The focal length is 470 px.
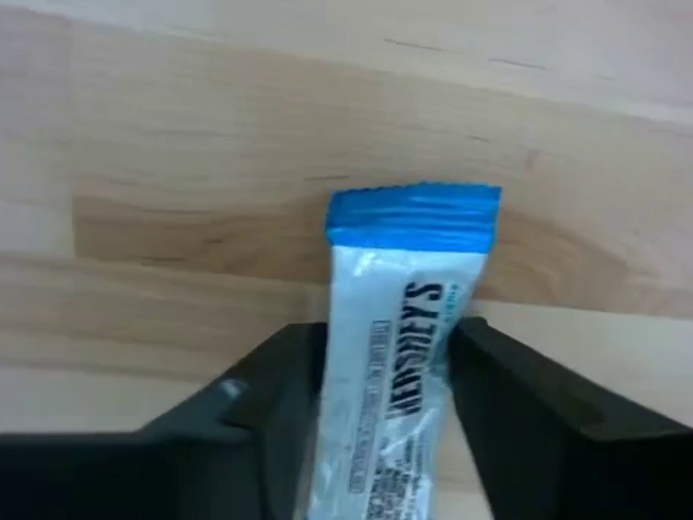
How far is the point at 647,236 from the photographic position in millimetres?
98

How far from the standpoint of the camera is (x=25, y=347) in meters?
0.09

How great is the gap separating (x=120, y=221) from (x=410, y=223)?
0.170 ft

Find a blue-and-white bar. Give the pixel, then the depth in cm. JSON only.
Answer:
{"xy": [396, 347], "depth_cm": 8.6}

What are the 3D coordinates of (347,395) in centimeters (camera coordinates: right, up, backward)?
(0.0, -2.5, -8.7)

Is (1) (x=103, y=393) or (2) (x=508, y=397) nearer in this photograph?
(2) (x=508, y=397)

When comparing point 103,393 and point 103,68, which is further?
point 103,393

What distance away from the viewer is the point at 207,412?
0.204 feet

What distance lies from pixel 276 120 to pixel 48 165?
0.131ft

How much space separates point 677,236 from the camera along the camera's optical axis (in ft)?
0.32

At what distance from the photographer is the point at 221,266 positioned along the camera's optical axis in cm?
9.0

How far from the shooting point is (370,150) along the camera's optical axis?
3.36 inches

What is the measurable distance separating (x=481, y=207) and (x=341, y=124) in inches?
1.11

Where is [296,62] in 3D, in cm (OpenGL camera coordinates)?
(-0.8, 3.3, -7.9)

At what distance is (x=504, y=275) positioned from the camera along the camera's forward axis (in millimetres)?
97

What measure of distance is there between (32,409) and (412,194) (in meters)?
0.09

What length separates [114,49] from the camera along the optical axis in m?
0.07
